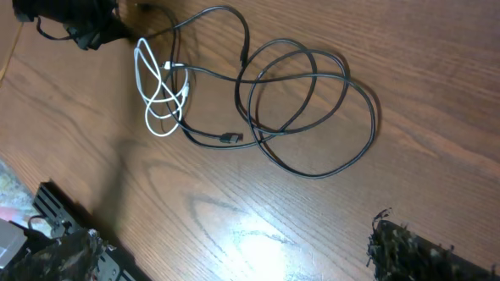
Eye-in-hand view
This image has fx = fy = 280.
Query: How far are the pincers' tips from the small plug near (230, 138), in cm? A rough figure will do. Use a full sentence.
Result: The small plug near (230, 138) lies roughly 34 centimeters from the fingertips.
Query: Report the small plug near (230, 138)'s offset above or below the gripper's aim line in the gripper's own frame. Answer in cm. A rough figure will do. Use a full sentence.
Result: The up/down move of the end effector in its own frame that lines it up with the small plug near (230, 138) is 9 centimeters down.
